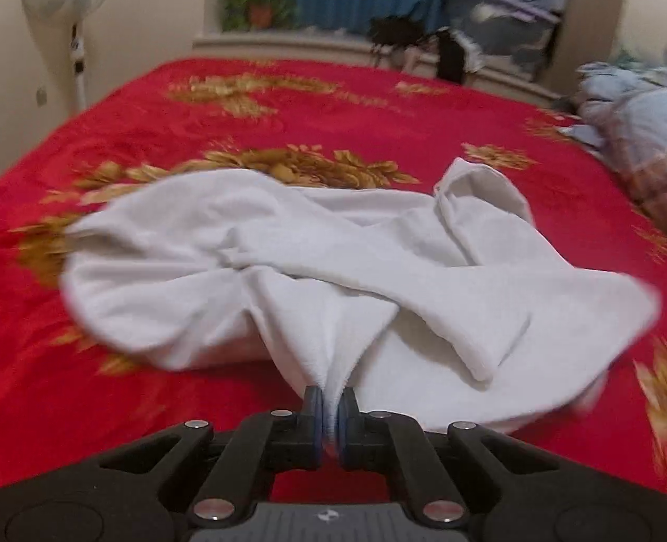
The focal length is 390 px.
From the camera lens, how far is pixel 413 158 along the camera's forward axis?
2.199 feet

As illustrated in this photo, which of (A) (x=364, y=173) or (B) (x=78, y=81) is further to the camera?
(B) (x=78, y=81)

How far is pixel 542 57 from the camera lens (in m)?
1.792

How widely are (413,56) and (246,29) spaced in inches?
36.12

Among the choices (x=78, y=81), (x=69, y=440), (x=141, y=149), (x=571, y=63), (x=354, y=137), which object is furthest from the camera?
(x=571, y=63)

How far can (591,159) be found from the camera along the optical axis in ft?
3.325

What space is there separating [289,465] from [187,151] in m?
0.590

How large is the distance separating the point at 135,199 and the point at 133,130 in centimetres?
39.9

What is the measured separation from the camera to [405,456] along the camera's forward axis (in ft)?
0.251

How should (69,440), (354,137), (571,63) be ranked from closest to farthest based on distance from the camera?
(69,440), (354,137), (571,63)

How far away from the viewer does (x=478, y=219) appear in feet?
1.222

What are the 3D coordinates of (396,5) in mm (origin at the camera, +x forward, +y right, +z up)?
(2077, 404, 1722)

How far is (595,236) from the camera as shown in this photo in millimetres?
582

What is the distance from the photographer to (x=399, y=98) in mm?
1049

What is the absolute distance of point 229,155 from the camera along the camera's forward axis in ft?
1.903

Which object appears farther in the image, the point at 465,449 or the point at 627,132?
the point at 627,132

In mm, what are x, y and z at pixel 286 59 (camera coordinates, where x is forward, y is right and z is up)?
(1291, -172, 785)

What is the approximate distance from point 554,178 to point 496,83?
1.407 meters

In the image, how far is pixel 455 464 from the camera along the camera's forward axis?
81 millimetres

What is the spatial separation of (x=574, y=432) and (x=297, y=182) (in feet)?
1.468

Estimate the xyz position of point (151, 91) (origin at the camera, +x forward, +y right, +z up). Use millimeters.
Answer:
(878, -476, 483)

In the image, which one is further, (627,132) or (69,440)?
(627,132)

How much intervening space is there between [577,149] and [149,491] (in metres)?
1.381
